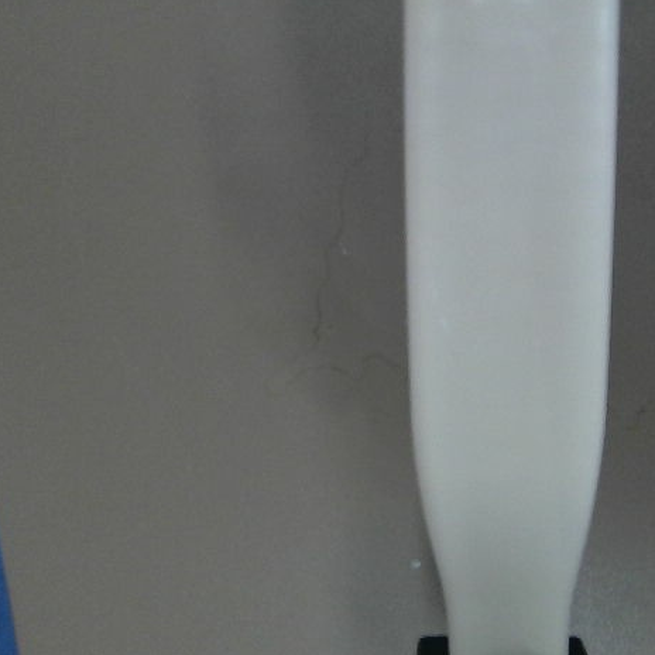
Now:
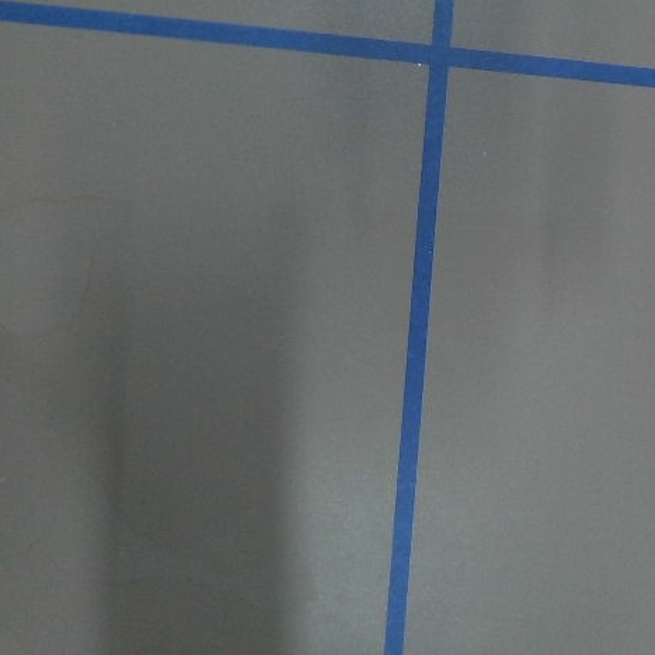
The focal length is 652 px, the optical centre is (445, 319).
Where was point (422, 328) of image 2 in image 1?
out of view
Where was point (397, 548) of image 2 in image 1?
out of view
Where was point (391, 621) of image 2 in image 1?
out of view
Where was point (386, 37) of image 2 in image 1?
out of view
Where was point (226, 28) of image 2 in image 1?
out of view
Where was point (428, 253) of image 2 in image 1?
out of view
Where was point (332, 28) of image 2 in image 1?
out of view
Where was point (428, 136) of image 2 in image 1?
out of view
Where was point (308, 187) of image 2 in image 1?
out of view
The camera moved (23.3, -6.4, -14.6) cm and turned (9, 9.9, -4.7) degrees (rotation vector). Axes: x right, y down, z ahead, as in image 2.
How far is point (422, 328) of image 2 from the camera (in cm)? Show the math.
Match in image 1: out of view, so can't triangulate
Depth ≈ 34.2 cm
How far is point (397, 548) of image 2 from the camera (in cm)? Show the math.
Match in image 1: out of view, so can't triangulate
Depth ≈ 34.6 cm
